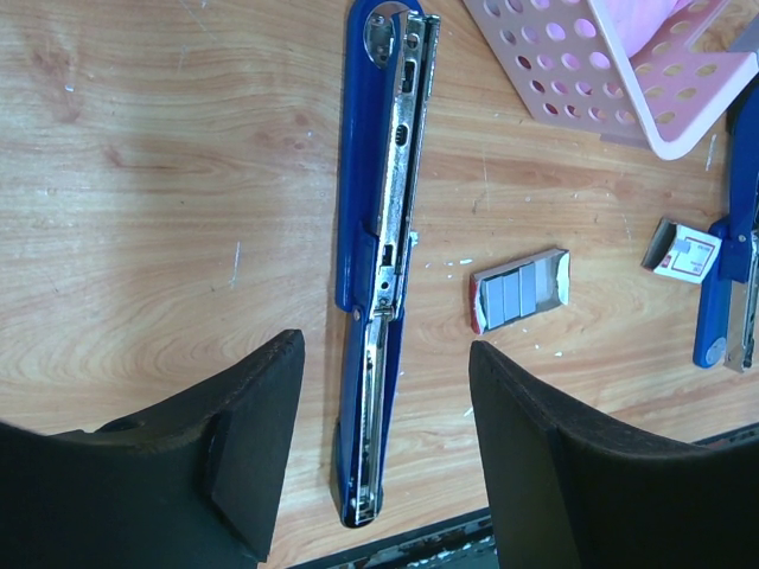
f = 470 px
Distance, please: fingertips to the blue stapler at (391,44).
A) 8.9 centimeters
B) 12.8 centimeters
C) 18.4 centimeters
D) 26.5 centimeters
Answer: B) 12.8 centimeters
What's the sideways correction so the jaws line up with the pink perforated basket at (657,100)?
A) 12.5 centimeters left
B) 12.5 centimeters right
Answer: B) 12.5 centimeters right
